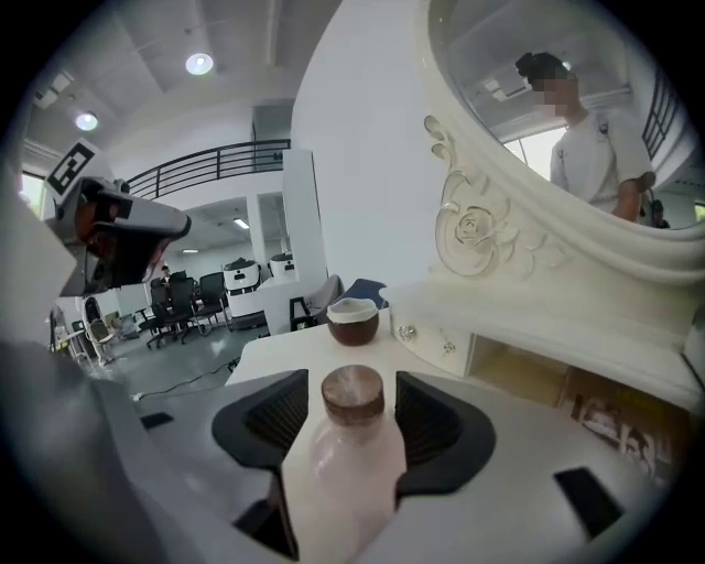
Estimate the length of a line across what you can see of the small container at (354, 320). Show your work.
Real span ≈ 8.5 cm
Edges: (328, 322), (378, 322)
Apparent span = 378 - 328 = 50 px
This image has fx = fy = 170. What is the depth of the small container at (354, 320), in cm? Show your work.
Depth = focal length · real span / apparent span = 170 · 8.5 / 50 = 28.9 cm
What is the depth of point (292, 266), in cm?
250.7
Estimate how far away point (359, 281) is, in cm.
75.3
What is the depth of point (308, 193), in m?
1.25
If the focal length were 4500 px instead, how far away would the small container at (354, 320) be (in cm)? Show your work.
Depth = focal length · real span / apparent span = 4500 · 8.5 / 50 = 765.0 cm
